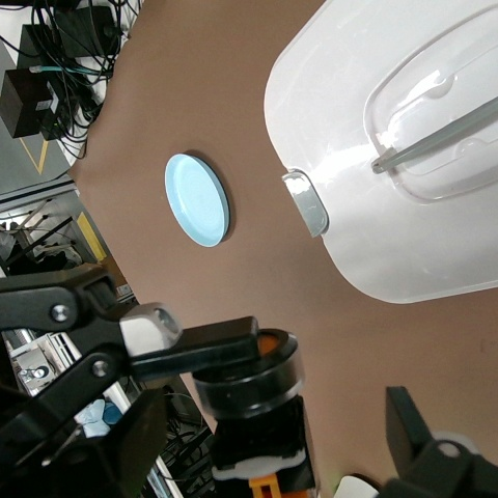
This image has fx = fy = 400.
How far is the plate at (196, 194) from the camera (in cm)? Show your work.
Real span: about 18.2 cm
Opposite edges: (175, 155), (219, 242)
Span in the image = sqrt((219 - 175)^2 + (242 - 155)^2) = 97 px
Depth = focal length * real span / span in the image = 400 * 18.2 / 97 = 75.1 cm
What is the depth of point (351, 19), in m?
0.281
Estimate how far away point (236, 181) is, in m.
0.682
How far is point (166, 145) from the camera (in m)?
0.784
